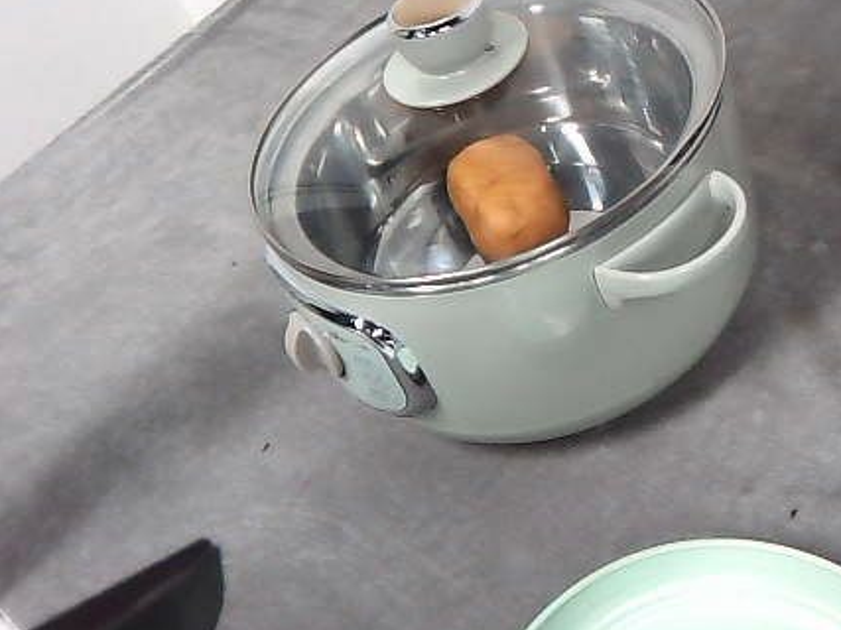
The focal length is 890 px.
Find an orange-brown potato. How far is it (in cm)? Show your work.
Position in the image: (503, 188)
Opposite edges: (461, 217), (548, 173)
Apparent size = sqrt((548 - 461)^2 + (217 - 173)^2) = 97 px
Actual size ≈ 5.1 cm
Depth = focal length * actual size / apparent size = 890 * 5.1 / 97 = 46.8 cm
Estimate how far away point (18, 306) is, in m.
0.685
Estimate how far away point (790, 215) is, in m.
0.527
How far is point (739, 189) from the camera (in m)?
0.382
